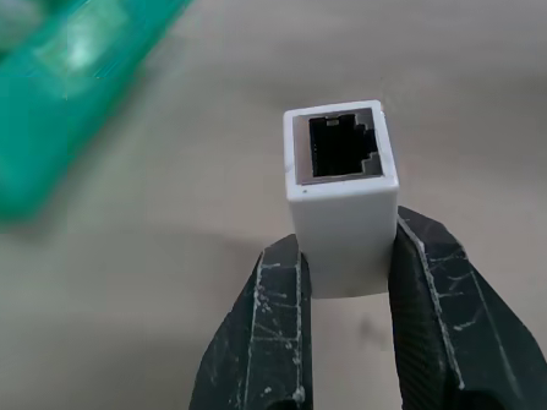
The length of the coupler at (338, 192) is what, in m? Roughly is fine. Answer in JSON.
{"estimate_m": 0.04}
